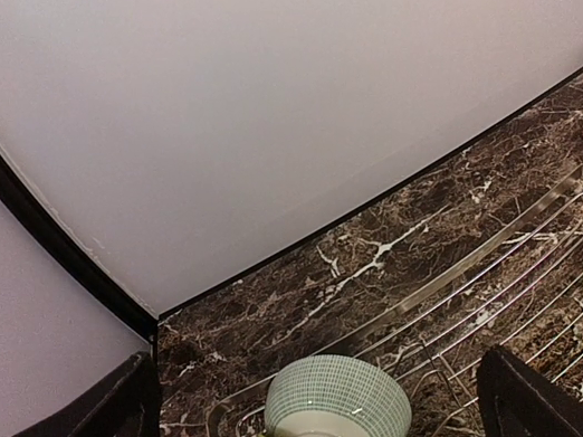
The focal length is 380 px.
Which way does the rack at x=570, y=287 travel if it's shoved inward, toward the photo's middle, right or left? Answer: Left
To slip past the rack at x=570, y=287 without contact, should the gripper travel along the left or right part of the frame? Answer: Left
